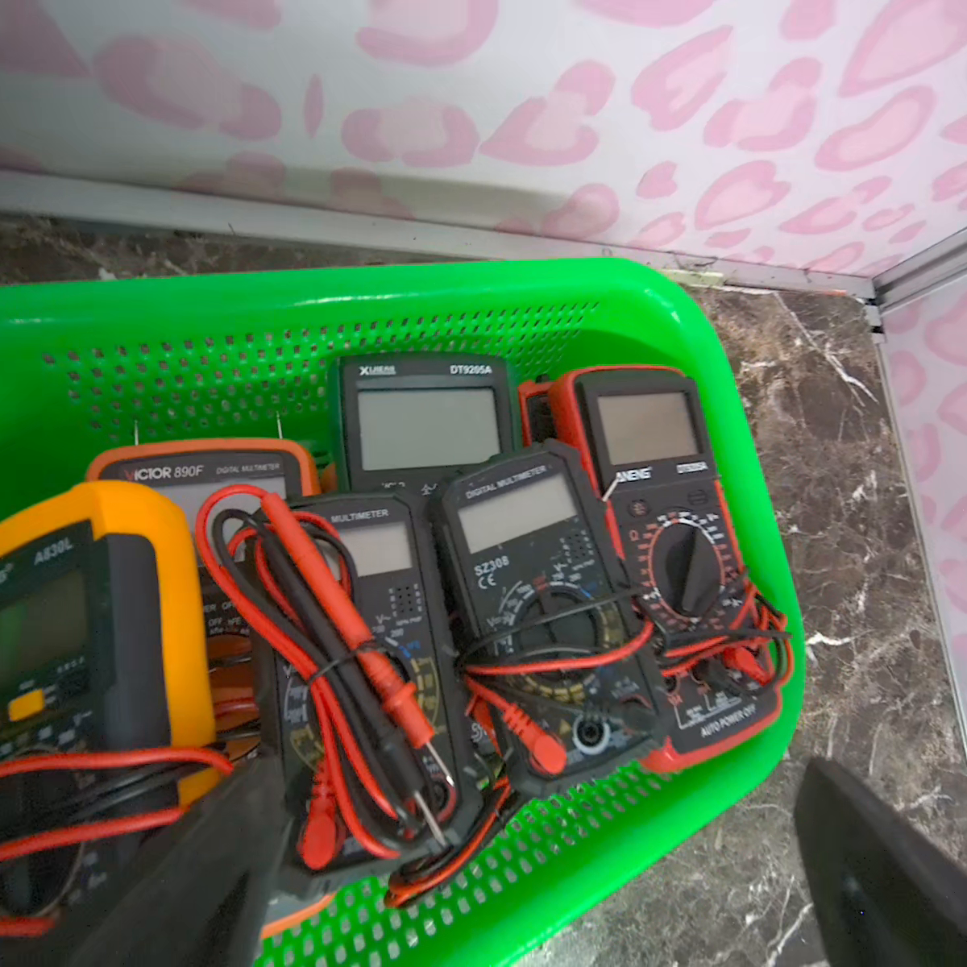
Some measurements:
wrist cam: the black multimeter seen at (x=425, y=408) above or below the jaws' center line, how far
Up by 0.5 centimetres.
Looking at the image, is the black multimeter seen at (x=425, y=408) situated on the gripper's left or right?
Left.
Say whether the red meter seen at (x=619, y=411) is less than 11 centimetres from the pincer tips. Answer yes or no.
No.
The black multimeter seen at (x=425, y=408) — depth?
Approx. 24.5 centimetres.
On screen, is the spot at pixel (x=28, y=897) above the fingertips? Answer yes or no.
No.
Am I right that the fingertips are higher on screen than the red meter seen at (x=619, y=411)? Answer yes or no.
No.
